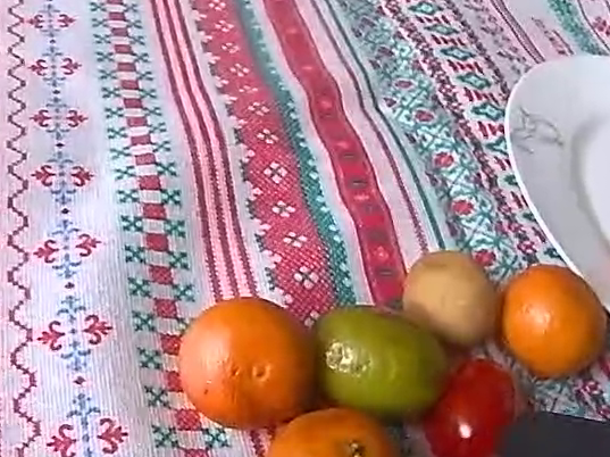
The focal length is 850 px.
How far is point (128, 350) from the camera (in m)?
0.21
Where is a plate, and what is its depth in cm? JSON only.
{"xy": [601, 129], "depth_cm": 32.2}
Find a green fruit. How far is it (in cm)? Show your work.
Location: (381, 365)
Edge pixels: (316, 343), (445, 384)
Span in pixels = √((445 - 316)² + (384 - 343)²) = 135 px
Physical span ≈ 3.4 cm
Depth = focal length × physical span / span in pixels = 850 × 3.4 / 135 = 21.4 cm
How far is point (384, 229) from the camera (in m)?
0.26
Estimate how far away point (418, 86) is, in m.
0.32
